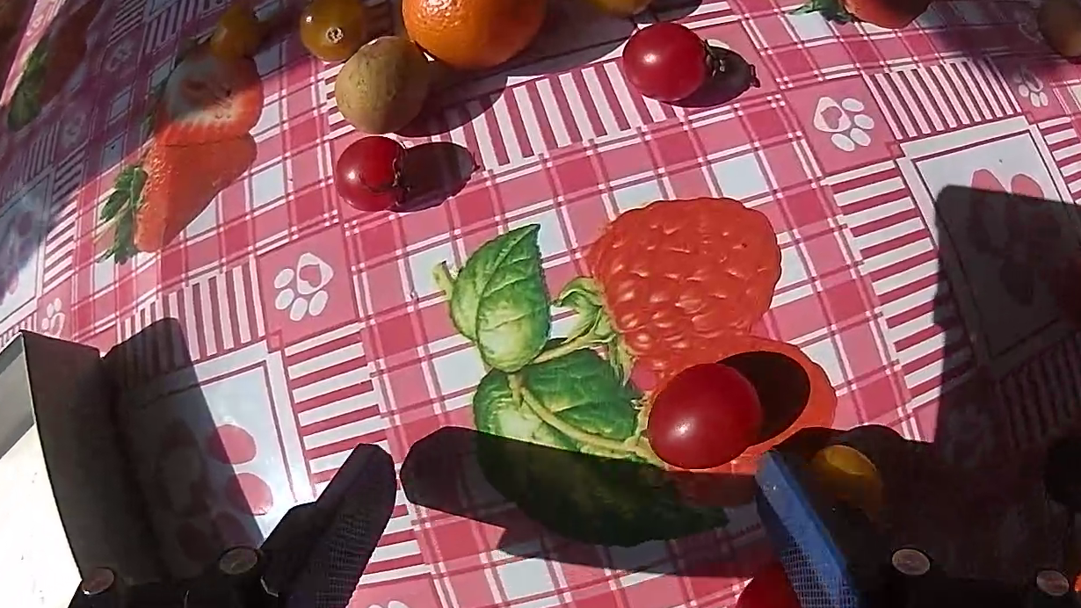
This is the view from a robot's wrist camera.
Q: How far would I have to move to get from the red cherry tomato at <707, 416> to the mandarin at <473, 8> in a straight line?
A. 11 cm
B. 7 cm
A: A. 11 cm
